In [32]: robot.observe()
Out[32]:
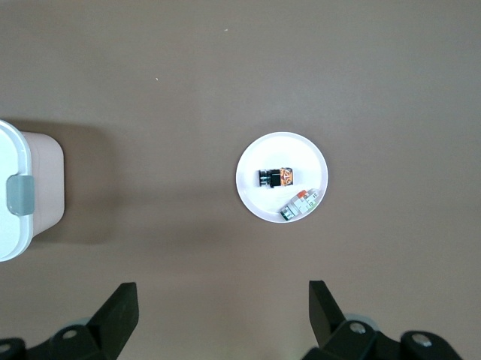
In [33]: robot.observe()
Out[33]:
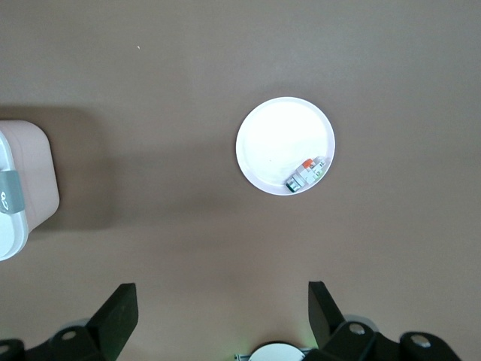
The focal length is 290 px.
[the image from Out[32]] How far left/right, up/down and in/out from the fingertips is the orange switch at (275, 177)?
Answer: Right by 8.0cm; up by 1.9cm; forward by 41.4cm.
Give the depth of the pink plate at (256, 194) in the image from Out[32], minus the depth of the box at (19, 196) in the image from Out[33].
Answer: 17.0cm.
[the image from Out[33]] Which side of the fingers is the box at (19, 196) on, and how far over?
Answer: Left by 32.3cm.
